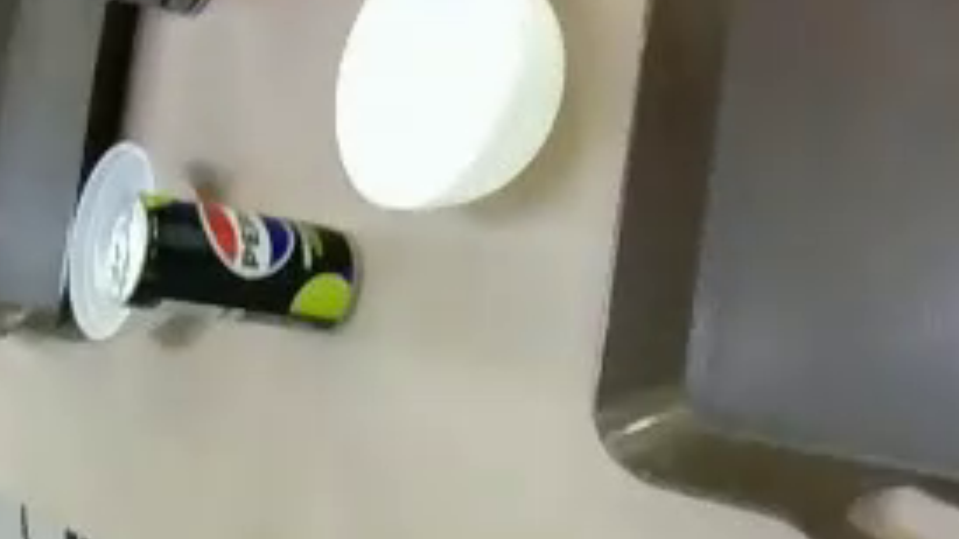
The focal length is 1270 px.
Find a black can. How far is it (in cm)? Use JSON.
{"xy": [176, 253], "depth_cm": 53.0}
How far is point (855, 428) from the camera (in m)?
0.377
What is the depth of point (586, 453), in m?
0.470
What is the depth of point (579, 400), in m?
0.474
